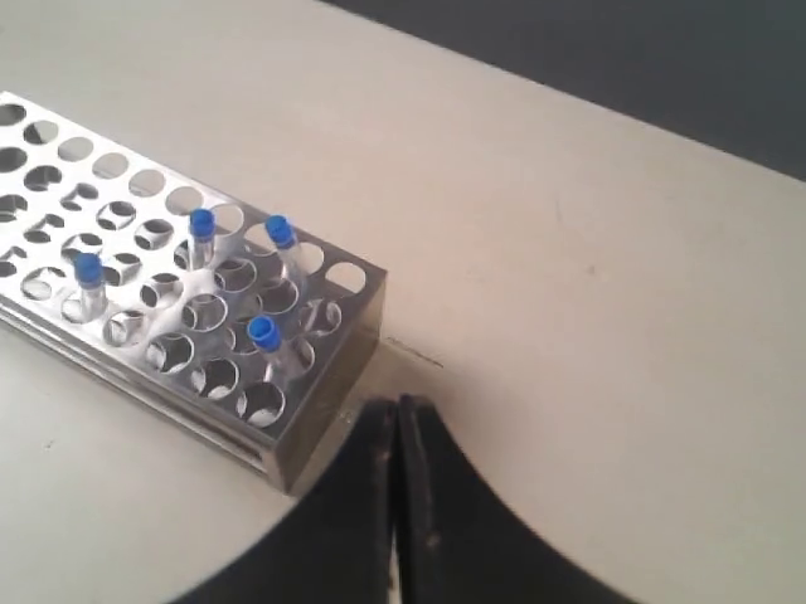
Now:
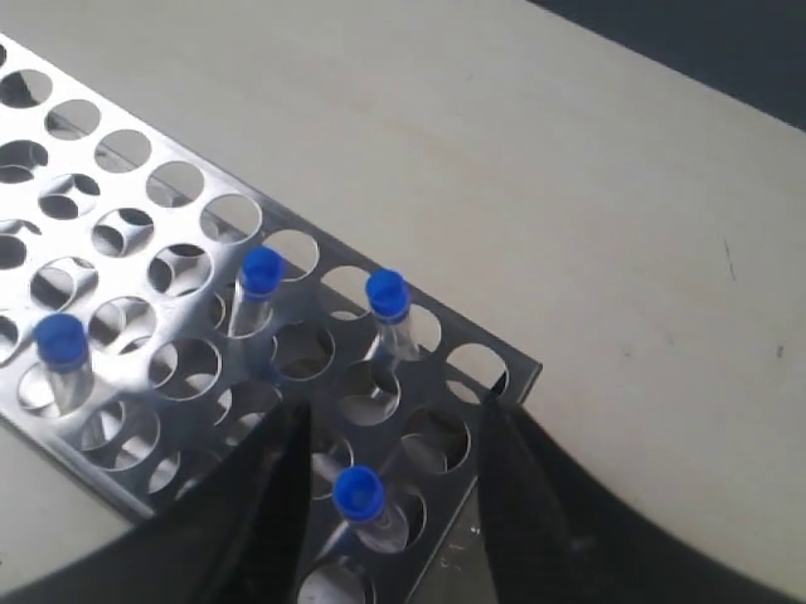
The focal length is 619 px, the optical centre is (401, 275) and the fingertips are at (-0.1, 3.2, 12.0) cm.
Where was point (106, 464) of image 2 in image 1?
[118, 346]
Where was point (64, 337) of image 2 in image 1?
[90, 266]
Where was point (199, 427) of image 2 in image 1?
[173, 323]
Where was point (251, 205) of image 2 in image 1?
[197, 192]
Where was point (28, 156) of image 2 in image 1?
[45, 178]
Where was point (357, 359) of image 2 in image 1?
[270, 278]
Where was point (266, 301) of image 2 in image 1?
[208, 243]
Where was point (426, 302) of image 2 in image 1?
[314, 241]
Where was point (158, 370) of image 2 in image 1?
[146, 294]
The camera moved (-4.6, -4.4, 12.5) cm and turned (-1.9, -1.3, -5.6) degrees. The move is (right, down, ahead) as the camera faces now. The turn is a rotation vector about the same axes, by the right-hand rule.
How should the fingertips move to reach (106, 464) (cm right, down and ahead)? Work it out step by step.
Same point in image 1: (118, 346)
Lens distortion: small
Without the rotation = (118, 346) rotated by (1.9, 1.3, 5.6) degrees = (131, 298)
Disparity in y = 298 − 464 = -166 px
Pixels from centre = 298 − 275 = 23 px
Depth = (focal length × move down − pixels from centre × move ahead) ÷ disparity = (619 × (-4.4) − 23 × 12.5) ÷ (-166) = (-2723.6 − 287.5) ÷ (-166) = -3011.1 ÷ (-166) = 18.1 cm
Right of the camera = (x − centre x) × depth ÷ focal length = (106 − 401) × 18.1 ÷ 619 = -8.6 cm
Down from the camera = (y − centre y) × depth ÷ focal length = (464 − 275) × 18.1 ÷ 619 = 5.5 cm
Offset = (right, down, depth) − fingertips = (-8.6, 5.5, 18.1) − (-0.1, 3.2, 12.0) = (-8.5, 2.3, 6.1) cm
If I closed now, would that point be between the fingertips? no
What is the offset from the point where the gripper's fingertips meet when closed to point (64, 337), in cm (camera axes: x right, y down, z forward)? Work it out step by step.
Same point in image 1: (90, 266)
Lens distortion: small
Without the rotation = (90, 266) rotated by (1.9, 1.3, 5.6) degrees = (110, 216)
Disparity in y = 216 − 337 = -121 px
Pixels from centre = 216 − 275 = -59 px
Depth = (focal length × move down − pixels from centre × move ahead) ÷ disparity = (619 × (-4.4) − (-59) × 12.5) ÷ (-121) = (-2723.6 − (-737.5)) ÷ (-121) = -1986.1 ÷ (-121) = 16.4 cm
Right of the camera = (x − centre x) × depth ÷ focal length = (64 − 401) × 16.4 ÷ 619 = -8.9 cm
Down from the camera = (y − centre y) × depth ÷ focal length = (337 − 275) × 16.4 ÷ 619 = 1.6 cm
Offset = (right, down, depth) − fingertips = (-8.9, 1.6, 16.4) − (-0.1, 3.2, 12.0) = (-8.8, -1.6, 4.4) cm
If I closed now, would that point be between the fingertips? no
